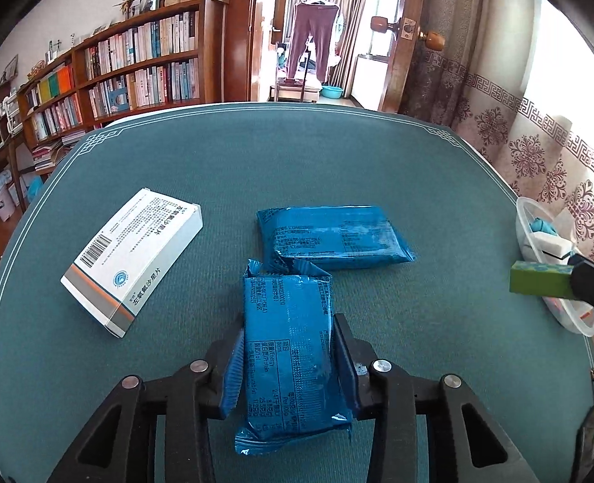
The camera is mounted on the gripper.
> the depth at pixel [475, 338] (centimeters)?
Its depth is about 13.1 cm.
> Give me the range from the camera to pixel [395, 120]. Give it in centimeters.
Depth: 38.8 cm.
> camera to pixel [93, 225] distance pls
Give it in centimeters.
Somewhere near 16.1 cm.
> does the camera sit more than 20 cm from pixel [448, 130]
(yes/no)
yes
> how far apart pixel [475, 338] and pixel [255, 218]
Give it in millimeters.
Approximately 192 mm.
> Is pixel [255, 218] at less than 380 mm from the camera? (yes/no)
yes
